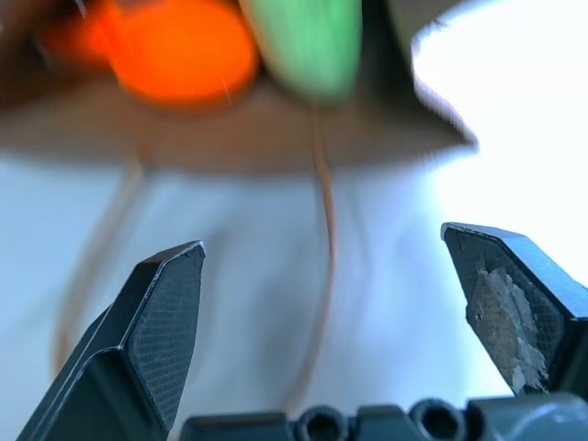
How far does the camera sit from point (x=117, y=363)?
about 6.0cm
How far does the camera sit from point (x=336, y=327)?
about 11.7cm
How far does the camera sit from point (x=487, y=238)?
about 8.1cm
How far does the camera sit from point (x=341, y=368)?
about 11.1cm
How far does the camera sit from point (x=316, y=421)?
about 6.1cm
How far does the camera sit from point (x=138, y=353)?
about 6.3cm
